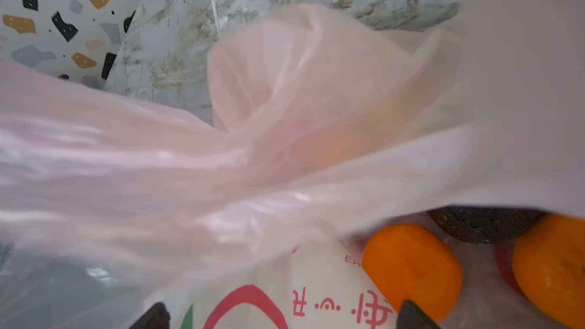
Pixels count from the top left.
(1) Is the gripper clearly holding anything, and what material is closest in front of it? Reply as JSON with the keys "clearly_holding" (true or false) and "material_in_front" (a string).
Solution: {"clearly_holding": false, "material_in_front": "thin whitish plastic"}
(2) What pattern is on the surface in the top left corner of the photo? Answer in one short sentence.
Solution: It has a terrazzo-like pattern of scattered black, grey and tan chips on a white background.
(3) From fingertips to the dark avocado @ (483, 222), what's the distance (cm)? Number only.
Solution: 13.5
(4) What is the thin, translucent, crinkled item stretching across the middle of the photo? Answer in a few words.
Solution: A plastic bag
